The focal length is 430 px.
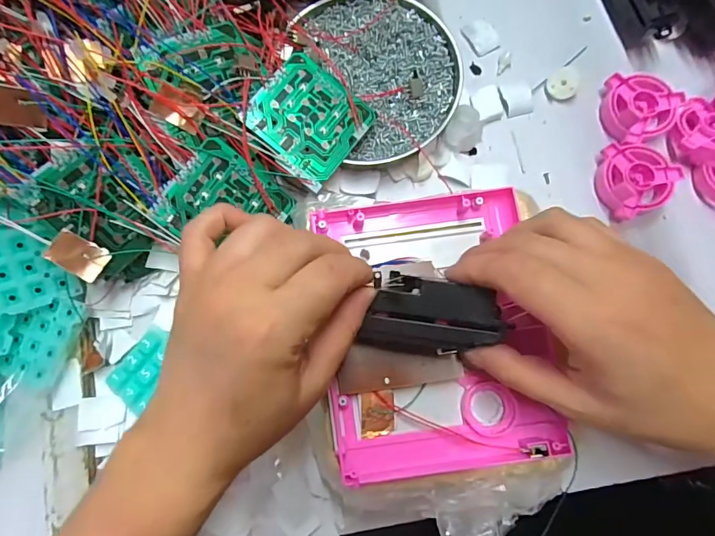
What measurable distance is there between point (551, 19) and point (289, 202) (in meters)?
0.258

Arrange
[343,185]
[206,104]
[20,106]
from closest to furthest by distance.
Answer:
[20,106] < [206,104] < [343,185]

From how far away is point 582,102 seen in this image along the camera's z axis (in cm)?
33.4

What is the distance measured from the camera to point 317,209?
28.1 cm

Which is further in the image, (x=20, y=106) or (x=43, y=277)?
(x=43, y=277)

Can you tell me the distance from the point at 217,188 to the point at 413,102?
15.7cm

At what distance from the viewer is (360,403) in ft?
0.858

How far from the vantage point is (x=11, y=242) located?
10.11 inches

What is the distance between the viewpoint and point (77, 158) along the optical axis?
0.819ft

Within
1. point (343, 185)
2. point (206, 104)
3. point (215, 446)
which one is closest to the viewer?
point (215, 446)

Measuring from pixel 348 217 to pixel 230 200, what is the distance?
80mm

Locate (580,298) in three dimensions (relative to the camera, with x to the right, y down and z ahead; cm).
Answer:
(9.4, 1.3, 18.6)

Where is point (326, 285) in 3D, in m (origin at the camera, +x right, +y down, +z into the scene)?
(-0.014, 0.007, 0.185)

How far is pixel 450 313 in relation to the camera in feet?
0.861

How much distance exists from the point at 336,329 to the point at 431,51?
0.229 metres

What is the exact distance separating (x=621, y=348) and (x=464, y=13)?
0.290 m

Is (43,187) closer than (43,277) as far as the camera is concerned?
Yes

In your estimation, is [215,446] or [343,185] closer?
[215,446]

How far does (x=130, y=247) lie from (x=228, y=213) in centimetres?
9.6

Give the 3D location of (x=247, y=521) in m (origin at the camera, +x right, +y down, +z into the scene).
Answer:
(-0.073, 0.166, 0.279)

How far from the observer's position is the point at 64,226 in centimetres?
25.0

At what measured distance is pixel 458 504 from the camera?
253 millimetres

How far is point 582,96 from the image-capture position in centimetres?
33.4
